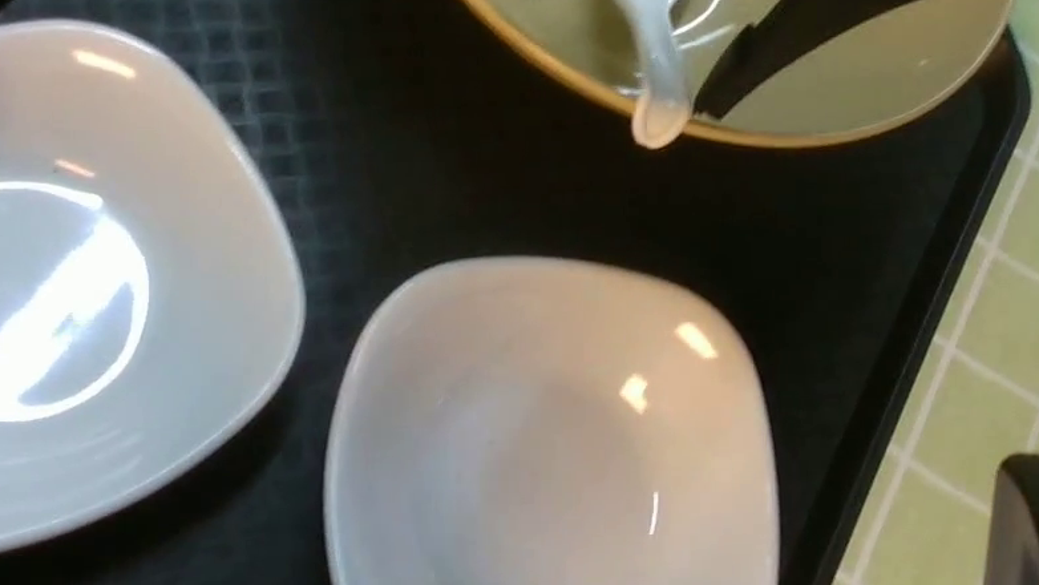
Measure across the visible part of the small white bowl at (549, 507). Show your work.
True span ≈ 12.7 cm
Edges: (326, 481), (775, 481)
Span in the image = 775 - 326 = 449 px
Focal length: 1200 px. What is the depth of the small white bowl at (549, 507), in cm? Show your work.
Distance from the camera = focal length * true span / span in the image = 1200 * 12.7 / 449 = 33.9 cm
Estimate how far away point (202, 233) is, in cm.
32.8
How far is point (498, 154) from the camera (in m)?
0.386
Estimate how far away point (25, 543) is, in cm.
27.5
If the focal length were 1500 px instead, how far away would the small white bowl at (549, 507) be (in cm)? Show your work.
Distance from the camera = focal length * true span / span in the image = 1500 * 12.7 / 449 = 42.4 cm
